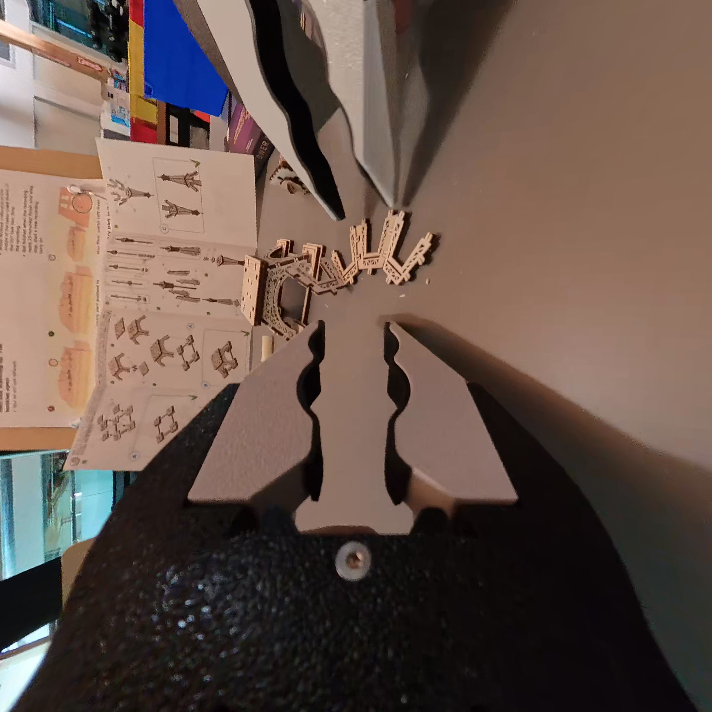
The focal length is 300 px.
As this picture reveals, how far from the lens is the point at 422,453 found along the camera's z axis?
73 millimetres

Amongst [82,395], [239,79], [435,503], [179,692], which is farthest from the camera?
[82,395]

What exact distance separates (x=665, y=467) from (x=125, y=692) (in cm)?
11.1

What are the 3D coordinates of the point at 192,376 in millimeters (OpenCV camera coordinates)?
(-186, 23, 341)

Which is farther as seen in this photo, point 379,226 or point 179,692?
point 379,226

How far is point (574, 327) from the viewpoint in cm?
8.8

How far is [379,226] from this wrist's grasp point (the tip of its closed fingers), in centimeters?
5.7

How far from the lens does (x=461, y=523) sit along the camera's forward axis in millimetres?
63

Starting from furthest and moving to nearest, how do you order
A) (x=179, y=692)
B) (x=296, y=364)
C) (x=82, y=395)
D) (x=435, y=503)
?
(x=82, y=395) > (x=296, y=364) > (x=435, y=503) > (x=179, y=692)

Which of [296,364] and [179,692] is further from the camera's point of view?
[296,364]

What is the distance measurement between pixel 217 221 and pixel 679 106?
0.349 metres

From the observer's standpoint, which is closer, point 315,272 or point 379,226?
point 379,226

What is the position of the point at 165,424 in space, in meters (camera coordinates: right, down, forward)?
(-0.208, 0.074, 0.326)

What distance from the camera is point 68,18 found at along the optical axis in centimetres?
443.5

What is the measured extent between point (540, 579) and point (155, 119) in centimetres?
203.3

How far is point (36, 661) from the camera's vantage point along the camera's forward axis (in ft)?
14.431

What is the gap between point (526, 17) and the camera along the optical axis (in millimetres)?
99

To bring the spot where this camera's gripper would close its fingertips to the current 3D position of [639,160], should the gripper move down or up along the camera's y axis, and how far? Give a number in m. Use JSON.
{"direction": "up", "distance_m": 0.036}

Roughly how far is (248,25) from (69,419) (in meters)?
0.425

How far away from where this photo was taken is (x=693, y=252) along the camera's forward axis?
0.226 ft

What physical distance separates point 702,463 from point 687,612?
35mm

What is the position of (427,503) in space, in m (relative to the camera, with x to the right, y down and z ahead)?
(0.016, 0.034, 0.069)

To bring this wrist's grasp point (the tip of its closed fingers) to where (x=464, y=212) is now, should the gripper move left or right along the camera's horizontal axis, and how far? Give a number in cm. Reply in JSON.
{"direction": "right", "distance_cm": 4.3}

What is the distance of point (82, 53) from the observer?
4.562m

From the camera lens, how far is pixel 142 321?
0.332 meters

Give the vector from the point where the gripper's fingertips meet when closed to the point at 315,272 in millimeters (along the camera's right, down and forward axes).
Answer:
(-29, -45, 59)

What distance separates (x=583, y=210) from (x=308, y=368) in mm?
95
